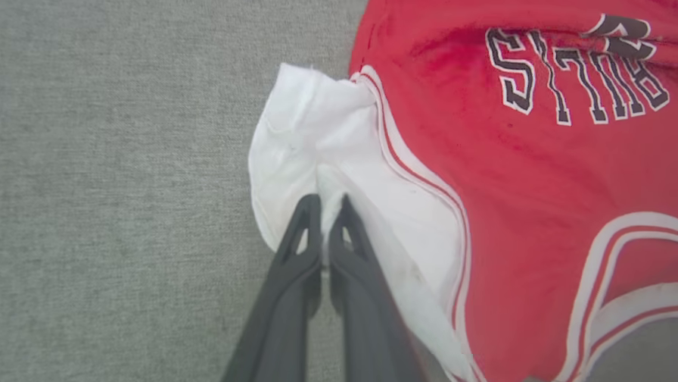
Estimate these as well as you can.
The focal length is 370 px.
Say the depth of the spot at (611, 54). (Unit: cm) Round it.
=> 26 centimeters.
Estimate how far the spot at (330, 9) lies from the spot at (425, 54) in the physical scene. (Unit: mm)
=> 64 millimeters.
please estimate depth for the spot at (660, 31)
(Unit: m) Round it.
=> 0.25 meters.
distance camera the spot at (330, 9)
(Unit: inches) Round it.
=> 9 inches.
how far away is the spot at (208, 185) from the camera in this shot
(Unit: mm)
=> 168 millimeters.
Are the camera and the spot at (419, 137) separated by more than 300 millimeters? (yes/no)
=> No.
